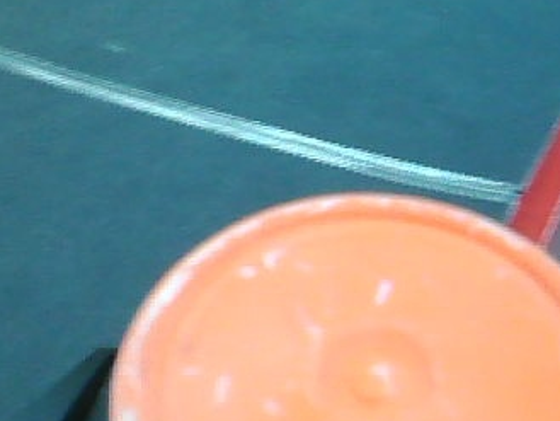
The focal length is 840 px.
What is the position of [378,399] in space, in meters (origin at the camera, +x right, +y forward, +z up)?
(0.010, 0.089, -0.020)

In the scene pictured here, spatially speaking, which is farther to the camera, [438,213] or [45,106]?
[45,106]

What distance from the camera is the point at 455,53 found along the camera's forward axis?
79.2cm

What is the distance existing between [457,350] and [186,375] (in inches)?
1.16

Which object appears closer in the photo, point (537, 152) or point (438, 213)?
point (438, 213)

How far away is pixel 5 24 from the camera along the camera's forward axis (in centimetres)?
92.3

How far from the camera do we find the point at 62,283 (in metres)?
0.594

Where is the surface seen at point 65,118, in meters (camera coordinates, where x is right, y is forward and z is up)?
(-0.190, 0.768, 0.083)

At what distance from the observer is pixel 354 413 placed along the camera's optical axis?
0.088 metres

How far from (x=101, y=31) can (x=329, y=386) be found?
85.2 cm

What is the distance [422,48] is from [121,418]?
2.482ft

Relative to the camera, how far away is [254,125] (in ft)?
2.404

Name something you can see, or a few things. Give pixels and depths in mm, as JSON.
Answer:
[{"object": "orange cylinder", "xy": [371, 386], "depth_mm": 90}]

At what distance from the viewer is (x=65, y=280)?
1.959 ft

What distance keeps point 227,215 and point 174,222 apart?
0.043 meters

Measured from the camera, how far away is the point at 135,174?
0.692m

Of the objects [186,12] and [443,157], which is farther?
[186,12]

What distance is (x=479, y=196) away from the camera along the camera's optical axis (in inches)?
24.74
